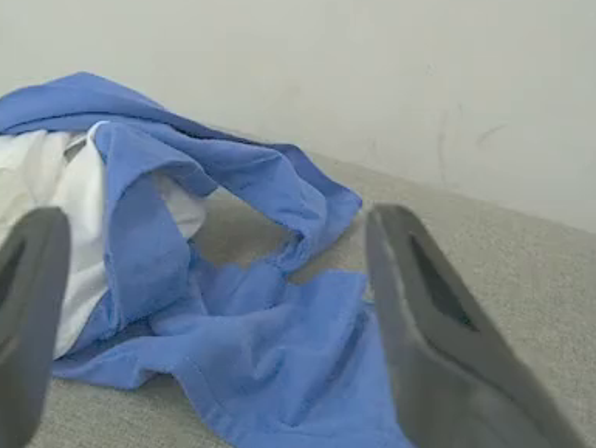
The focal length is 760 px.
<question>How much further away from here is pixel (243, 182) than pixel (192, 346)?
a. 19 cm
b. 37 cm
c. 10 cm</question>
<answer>c</answer>
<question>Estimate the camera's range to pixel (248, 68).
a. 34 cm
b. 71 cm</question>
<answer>b</answer>
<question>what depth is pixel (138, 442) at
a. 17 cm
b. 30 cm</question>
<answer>b</answer>
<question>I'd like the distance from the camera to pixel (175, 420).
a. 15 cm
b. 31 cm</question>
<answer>b</answer>
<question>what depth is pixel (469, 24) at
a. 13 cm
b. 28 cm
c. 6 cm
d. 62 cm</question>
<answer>d</answer>
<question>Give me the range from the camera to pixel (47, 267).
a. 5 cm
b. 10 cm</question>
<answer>b</answer>
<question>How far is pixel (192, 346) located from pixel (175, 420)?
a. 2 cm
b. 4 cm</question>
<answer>b</answer>
